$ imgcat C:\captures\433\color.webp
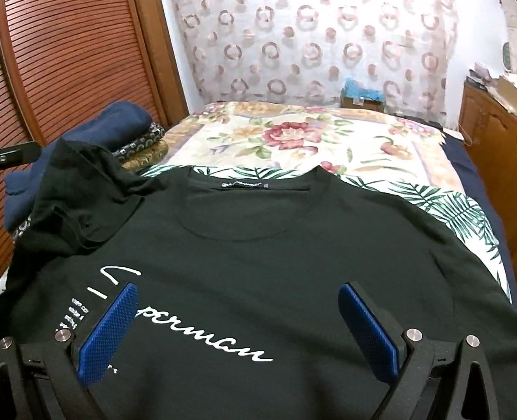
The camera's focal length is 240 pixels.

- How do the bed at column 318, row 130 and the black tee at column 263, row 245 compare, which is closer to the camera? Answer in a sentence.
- Measured from the camera, the closer of the bed at column 318, row 130 and the black tee at column 263, row 245 is the black tee.
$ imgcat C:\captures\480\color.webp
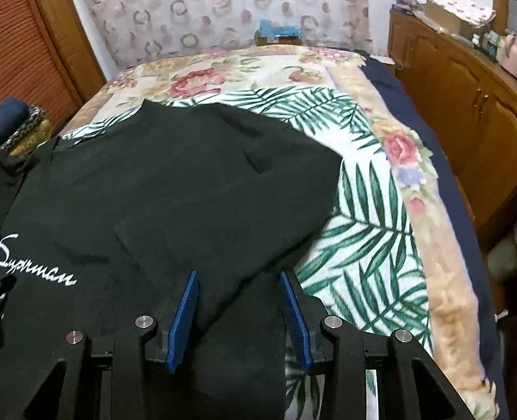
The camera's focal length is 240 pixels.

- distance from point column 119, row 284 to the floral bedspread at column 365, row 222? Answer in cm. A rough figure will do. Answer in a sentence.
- The distance of point column 119, row 284 from the floral bedspread at column 365, row 222 is about 19 cm.
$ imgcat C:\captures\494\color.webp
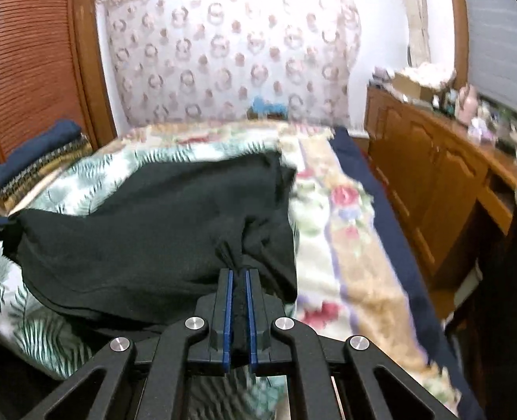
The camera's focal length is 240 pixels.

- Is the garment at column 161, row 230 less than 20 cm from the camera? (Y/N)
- N.
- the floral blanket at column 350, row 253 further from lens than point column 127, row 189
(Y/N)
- Y.
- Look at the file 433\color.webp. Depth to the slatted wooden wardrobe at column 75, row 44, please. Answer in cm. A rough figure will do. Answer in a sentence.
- Along the camera's viewing axis, the slatted wooden wardrobe at column 75, row 44 is 58 cm out.
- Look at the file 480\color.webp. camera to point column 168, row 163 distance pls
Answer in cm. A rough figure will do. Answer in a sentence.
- The distance from the camera to point column 168, row 163 is 22 cm.
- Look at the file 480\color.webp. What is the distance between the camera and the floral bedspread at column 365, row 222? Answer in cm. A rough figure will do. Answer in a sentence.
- The z-distance from the camera to the floral bedspread at column 365, row 222 is 18 cm.
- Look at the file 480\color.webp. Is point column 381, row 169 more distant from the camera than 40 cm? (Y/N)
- N.
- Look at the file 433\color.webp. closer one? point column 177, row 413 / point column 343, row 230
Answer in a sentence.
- Checking point column 177, row 413 against point column 343, row 230, the one with less depth is point column 177, row 413.
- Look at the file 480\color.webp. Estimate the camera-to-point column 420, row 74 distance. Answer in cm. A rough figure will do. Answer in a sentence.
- The z-distance from the camera to point column 420, row 74 is 115 cm.
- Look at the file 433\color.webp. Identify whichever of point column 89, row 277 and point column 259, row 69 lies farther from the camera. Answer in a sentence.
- Given point column 89, row 277 and point column 259, row 69, the farther one from the lens is point column 259, row 69.
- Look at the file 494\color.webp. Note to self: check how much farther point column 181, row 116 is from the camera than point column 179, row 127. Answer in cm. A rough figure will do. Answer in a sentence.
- From the camera, point column 181, row 116 is more distant than point column 179, row 127 by 65 cm.
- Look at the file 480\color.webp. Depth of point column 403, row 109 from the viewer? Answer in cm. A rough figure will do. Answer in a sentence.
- Point column 403, row 109 lies at roughly 72 cm from the camera.
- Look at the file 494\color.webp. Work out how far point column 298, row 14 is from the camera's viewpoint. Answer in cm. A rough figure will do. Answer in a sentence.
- The depth of point column 298, row 14 is 151 cm.
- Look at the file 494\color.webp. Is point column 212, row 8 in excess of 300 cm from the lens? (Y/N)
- N.
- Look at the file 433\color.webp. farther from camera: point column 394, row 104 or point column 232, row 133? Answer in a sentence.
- Ranking point column 394, row 104 and point column 232, row 133 by depth, the farther comes out as point column 394, row 104.
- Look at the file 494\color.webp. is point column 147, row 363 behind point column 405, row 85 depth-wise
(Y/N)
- N.
